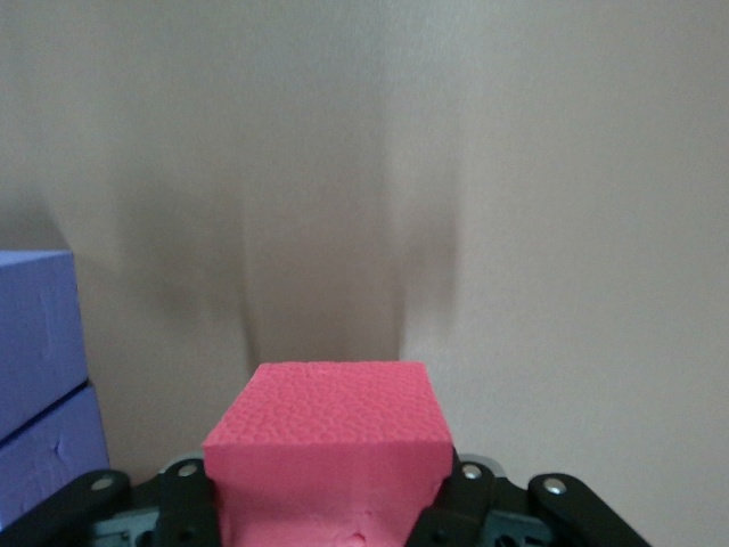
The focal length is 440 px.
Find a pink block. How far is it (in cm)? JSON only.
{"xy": [330, 452], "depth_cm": 10.8}
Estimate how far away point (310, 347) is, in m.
0.20
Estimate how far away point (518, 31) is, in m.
0.18
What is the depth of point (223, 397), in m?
0.20
